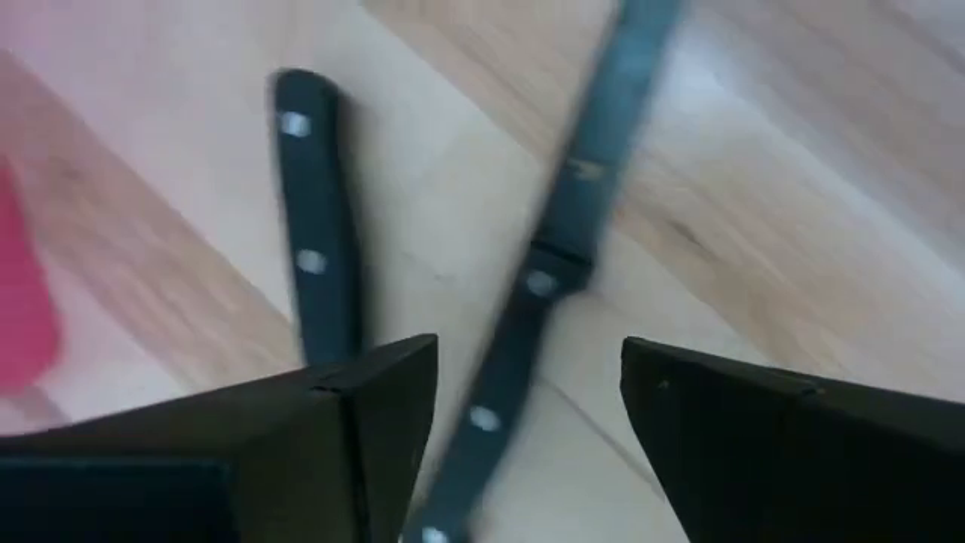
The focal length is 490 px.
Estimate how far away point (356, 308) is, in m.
0.139
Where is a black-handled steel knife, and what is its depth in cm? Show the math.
Position in the image: (554, 272)
Opposite edges: (522, 263), (582, 288)
Apparent size = √((582 - 522)² + (288 - 263)²) = 65 px
Actual size ≈ 1.7 cm
Depth = focal length · actual size / apparent size = 490 · 1.7 / 65 = 12.8 cm
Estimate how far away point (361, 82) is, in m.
0.138
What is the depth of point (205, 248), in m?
0.156
